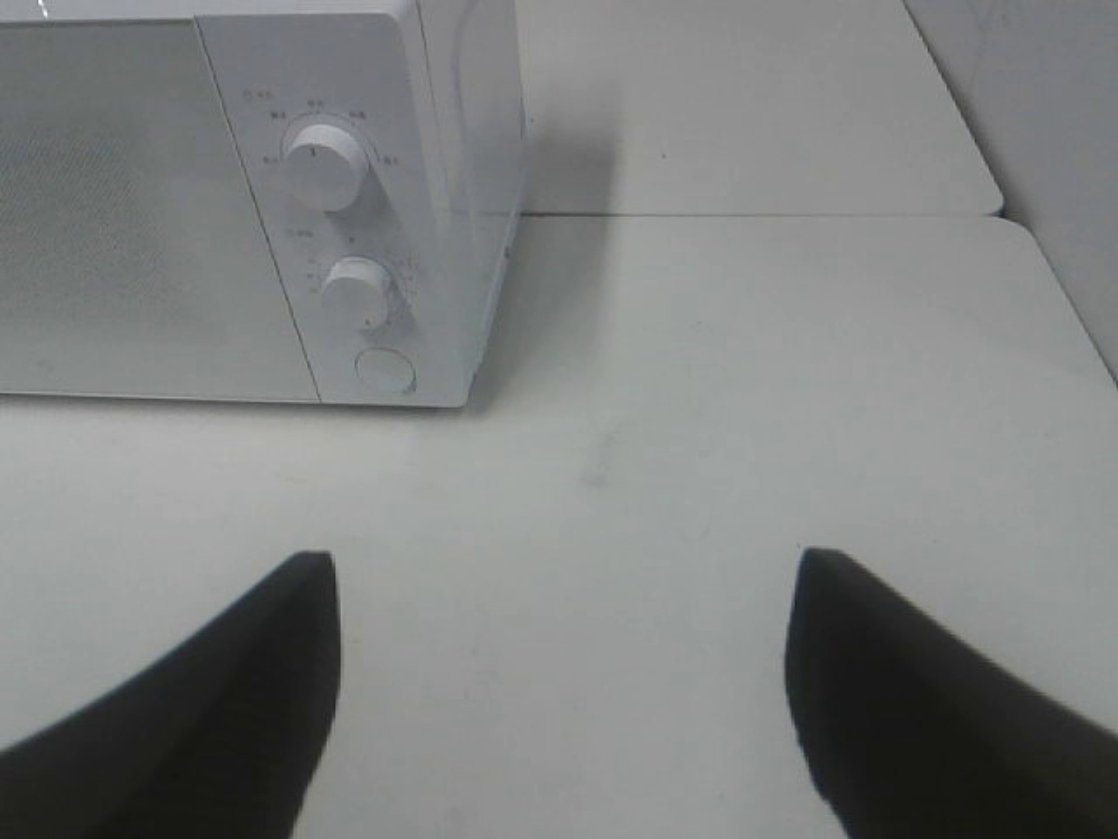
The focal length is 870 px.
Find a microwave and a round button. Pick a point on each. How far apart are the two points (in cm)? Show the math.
Microwave: at (262, 193), depth ≈ 44.6 cm
Round button: at (324, 156), depth ≈ 40.8 cm
Gap across the image ≈ 4.2 cm
Depth gap = 44.6 − 40.8 = 3.8 cm
Total distance = √(gap across the image² + depth gap²) = √(4.2² + 3.8²) = 5.7 cm
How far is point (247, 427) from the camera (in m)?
0.557
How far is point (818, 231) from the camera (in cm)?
68.5
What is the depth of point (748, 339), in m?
0.594
